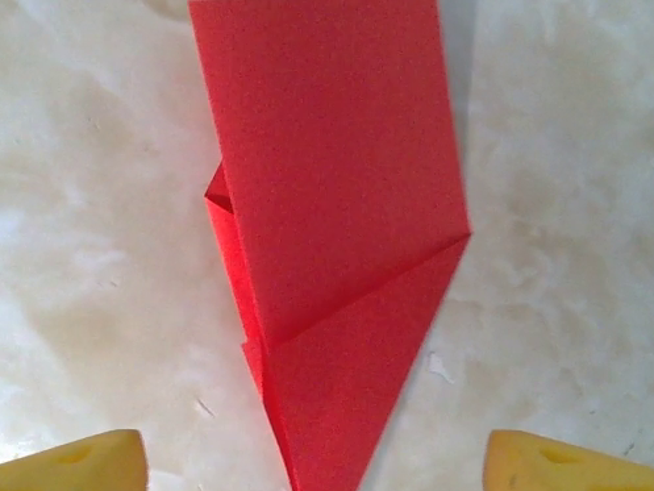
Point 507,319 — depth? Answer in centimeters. about 21.7 centimeters
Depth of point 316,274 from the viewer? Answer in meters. about 0.167 meters
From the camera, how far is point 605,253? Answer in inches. about 9.3 inches
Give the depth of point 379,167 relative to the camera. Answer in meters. about 0.181 meters
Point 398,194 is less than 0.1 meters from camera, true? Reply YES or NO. NO
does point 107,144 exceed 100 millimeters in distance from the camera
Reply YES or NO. YES
